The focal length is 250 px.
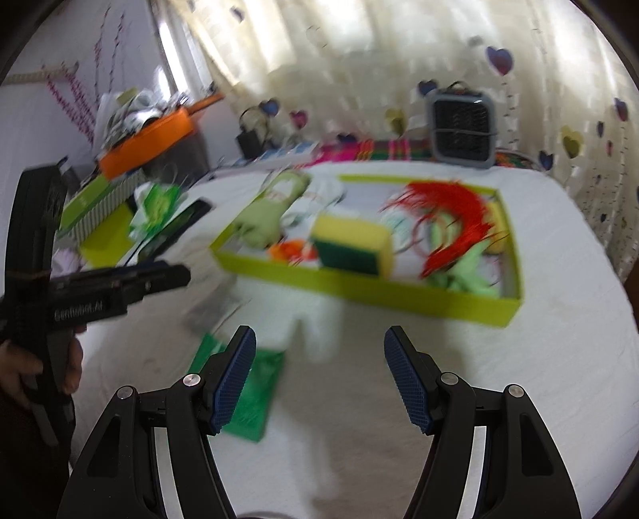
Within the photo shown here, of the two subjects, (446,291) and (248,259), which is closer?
(446,291)

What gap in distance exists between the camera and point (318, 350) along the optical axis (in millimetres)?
171

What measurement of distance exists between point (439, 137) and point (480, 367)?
1.128 feet

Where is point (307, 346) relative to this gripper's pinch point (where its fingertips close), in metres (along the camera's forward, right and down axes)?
(0.046, -0.009, 0.022)

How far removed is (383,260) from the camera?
0.168 meters

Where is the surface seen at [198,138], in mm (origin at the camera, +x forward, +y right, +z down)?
(587, -351, -378)

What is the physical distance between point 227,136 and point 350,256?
59.8cm

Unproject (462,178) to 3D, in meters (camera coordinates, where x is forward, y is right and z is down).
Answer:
(0.292, 0.208, -0.128)

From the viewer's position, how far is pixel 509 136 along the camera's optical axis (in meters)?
0.357

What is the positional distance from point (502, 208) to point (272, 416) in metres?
0.262

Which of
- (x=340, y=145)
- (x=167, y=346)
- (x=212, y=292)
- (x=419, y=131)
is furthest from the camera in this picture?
(x=340, y=145)

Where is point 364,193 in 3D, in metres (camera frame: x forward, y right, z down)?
(0.279, 0.055, -0.088)

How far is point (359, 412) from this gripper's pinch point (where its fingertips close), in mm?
59

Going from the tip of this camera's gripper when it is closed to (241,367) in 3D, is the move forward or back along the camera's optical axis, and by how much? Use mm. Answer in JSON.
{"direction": "back", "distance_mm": 39}

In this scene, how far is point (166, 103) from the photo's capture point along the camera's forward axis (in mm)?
450

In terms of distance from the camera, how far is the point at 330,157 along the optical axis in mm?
467

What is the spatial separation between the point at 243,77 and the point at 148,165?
30.5 centimetres

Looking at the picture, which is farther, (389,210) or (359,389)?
(389,210)

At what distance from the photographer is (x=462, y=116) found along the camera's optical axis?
0.272 meters

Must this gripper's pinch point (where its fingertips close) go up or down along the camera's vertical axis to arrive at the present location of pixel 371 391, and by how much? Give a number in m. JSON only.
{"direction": "down", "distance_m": 0.043}

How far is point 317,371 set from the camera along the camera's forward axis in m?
0.159

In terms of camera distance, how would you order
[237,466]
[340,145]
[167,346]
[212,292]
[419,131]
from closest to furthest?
1. [237,466]
2. [167,346]
3. [212,292]
4. [419,131]
5. [340,145]

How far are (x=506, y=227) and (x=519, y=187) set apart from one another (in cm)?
17.0

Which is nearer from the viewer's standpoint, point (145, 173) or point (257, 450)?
point (257, 450)

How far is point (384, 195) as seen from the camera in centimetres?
26.9

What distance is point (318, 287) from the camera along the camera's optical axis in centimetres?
19.6

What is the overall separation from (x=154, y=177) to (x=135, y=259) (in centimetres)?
28.2
